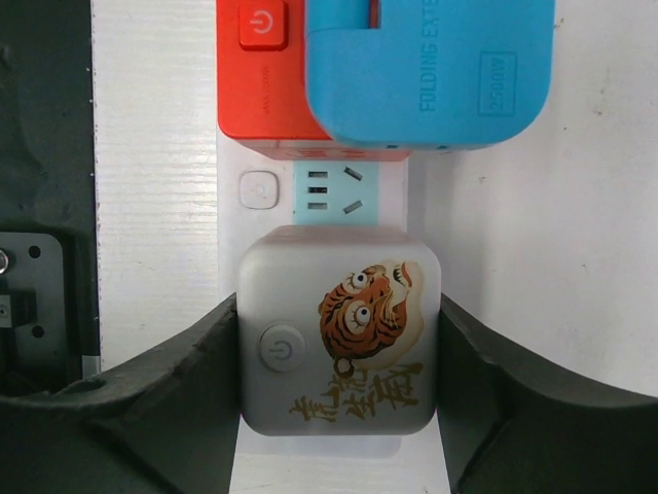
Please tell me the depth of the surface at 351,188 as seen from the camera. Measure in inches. Roughly 6.7 inches.
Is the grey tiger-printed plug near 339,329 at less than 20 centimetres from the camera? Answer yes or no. Yes.
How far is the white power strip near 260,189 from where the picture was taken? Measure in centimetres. Roughly 18.8 centimetres.
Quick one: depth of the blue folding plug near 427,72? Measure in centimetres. Roughly 9.7 centimetres.
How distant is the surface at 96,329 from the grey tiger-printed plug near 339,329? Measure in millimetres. Roughly 166 millimetres.
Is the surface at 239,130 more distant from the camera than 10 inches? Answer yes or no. No.
